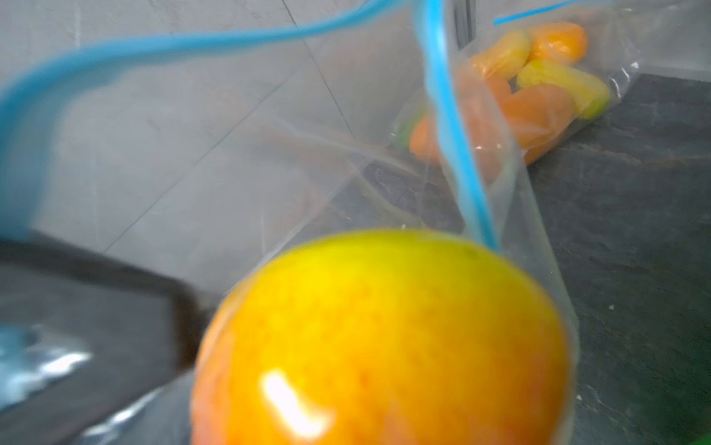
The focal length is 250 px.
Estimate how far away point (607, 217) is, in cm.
25.0
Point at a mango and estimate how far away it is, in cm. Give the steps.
Pixel: (588, 90)
Opposite edges: (524, 66), (606, 105)
Size in pixels = sqrt((606 - 524)^2 + (105 - 66)^2) = 91 px
Actual size: about 10.7 cm
Depth = focal length * actual size / size in pixels = 250 * 10.7 / 91 = 29.4 cm
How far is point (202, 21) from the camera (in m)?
0.313
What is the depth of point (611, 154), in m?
0.277
